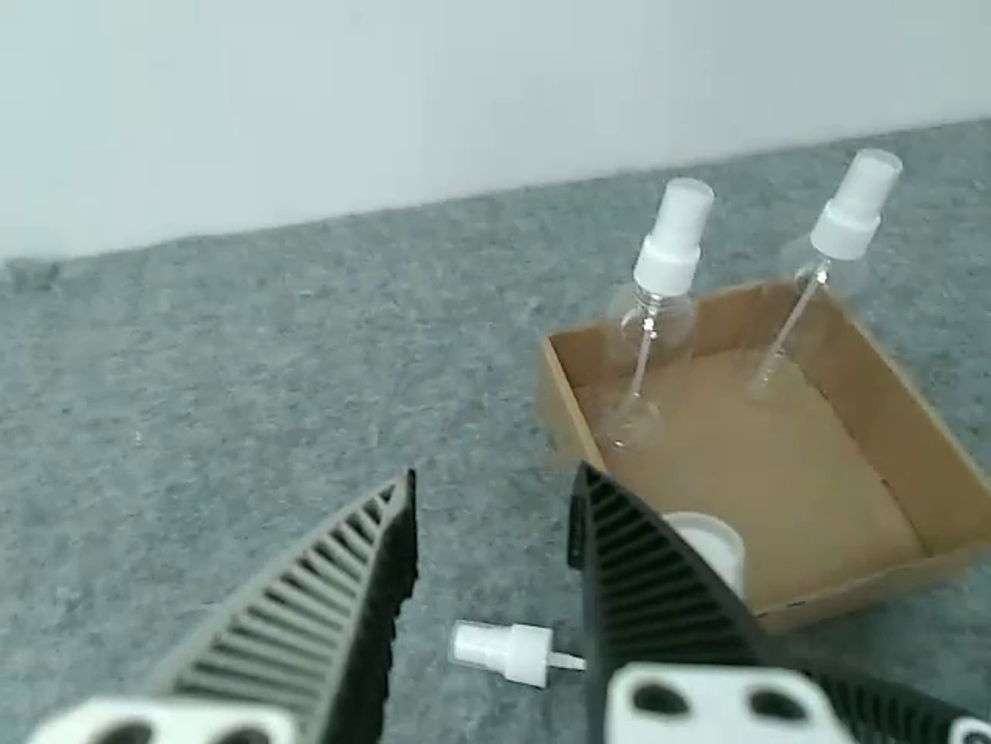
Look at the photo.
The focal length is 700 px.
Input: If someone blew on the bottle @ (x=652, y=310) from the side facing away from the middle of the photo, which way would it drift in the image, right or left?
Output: Left
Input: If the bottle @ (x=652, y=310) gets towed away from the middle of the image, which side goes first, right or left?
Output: Right
